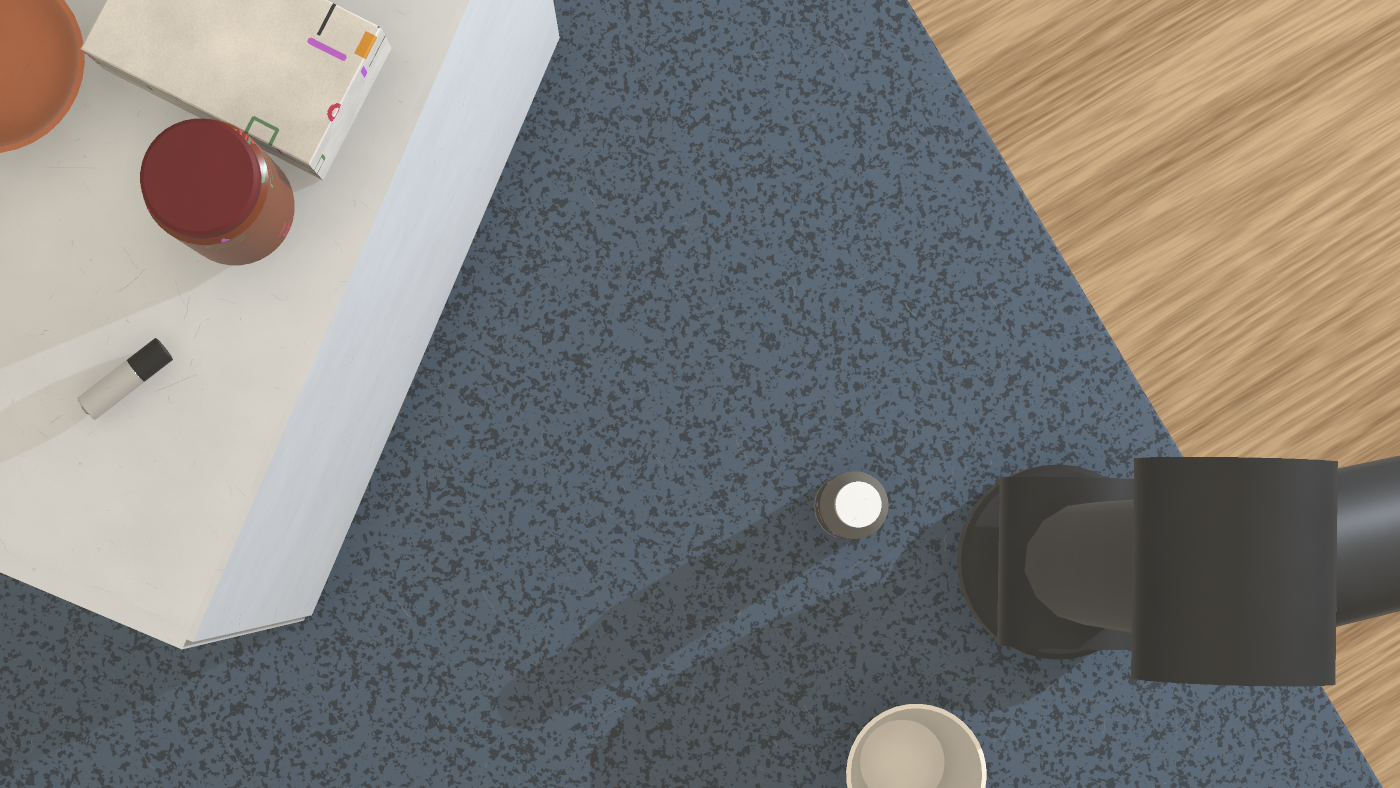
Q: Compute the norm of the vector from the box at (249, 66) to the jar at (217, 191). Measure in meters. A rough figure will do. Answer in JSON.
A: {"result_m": 0.1}
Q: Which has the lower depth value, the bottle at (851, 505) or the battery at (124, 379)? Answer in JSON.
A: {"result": "battery"}
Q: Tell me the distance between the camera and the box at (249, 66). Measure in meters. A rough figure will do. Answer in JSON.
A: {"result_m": 1.4}
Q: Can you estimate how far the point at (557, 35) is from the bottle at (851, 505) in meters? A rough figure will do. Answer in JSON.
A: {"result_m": 0.4}
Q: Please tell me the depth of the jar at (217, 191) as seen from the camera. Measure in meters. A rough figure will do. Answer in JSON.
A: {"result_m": 1.4}
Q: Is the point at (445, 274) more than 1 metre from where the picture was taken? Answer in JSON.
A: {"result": true}
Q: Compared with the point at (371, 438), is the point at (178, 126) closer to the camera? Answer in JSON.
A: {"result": true}
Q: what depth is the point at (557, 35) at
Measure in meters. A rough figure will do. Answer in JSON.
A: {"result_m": 2.0}
